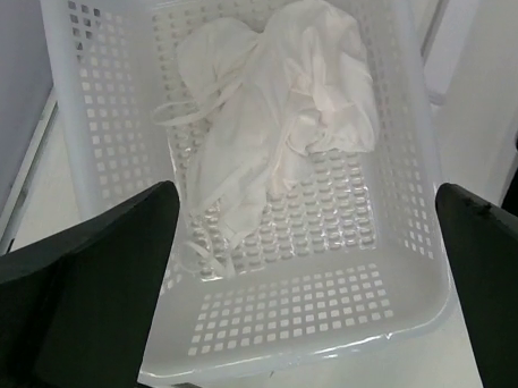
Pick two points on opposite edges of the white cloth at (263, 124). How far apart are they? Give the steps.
Physical size ≈ 15.7 cm
Endpoints: (204, 141), (372, 93)
Size in pixels = √((372 - 204)² + (141 - 93)²) = 175 px
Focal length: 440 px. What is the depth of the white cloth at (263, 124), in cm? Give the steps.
Distance from the camera = focal length × physical size / size in pixels = 440 × 15.7 / 175 = 39.5 cm
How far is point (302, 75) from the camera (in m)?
0.38
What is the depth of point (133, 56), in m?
0.40
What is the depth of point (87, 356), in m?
0.09
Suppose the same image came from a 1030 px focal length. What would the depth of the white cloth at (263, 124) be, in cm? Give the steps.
Distance from the camera = focal length × physical size / size in pixels = 1030 × 15.7 / 175 = 92.4 cm
